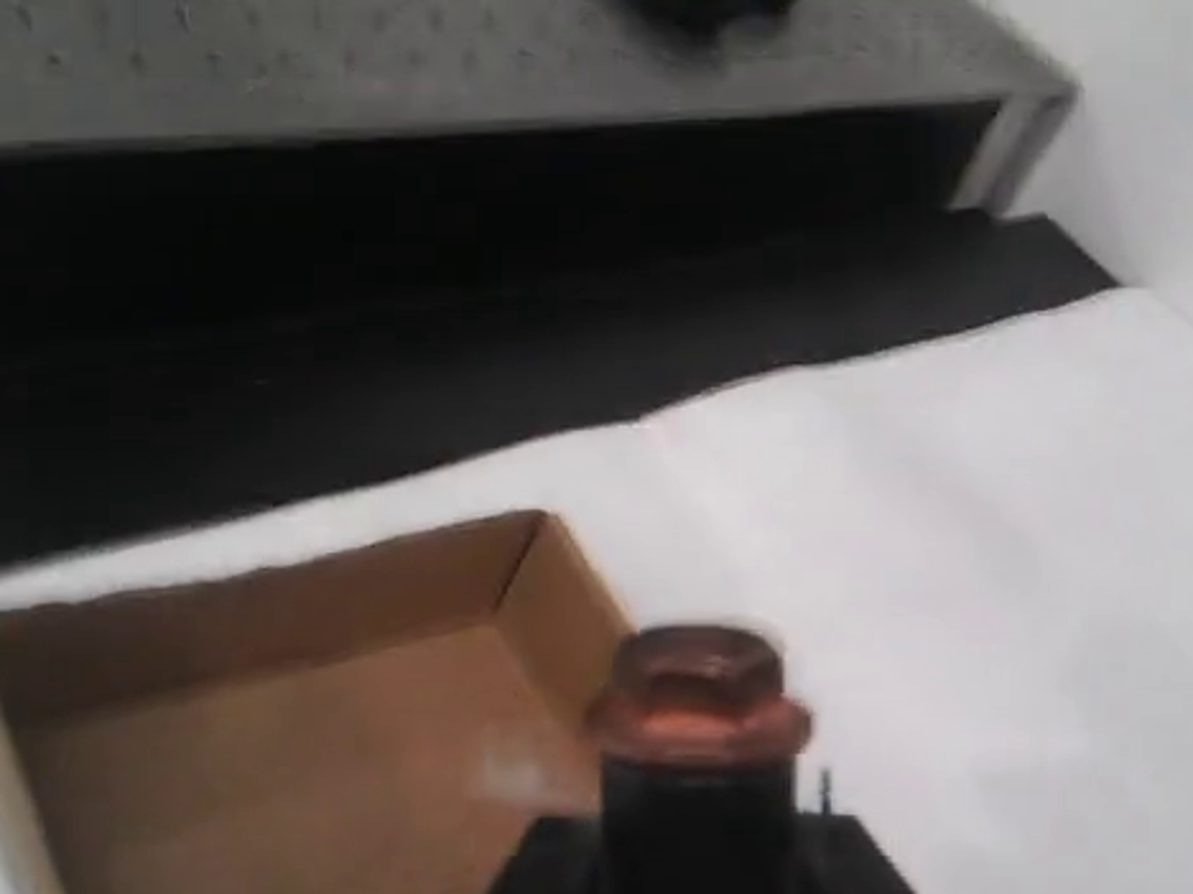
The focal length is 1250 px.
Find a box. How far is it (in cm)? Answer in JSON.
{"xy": [263, 778], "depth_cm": 27.6}
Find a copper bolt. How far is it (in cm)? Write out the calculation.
Position in the image: (694, 699)
Edges: (602, 695), (783, 695)
Apparent span = 783 - 602 = 181 px
Real span ~ 1.5 cm
Distance = focal length * real span / apparent span = 1250 * 1.5 / 181 = 10.4 cm
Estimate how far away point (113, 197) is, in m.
0.348
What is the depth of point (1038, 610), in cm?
38.2
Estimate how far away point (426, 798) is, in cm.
28.7
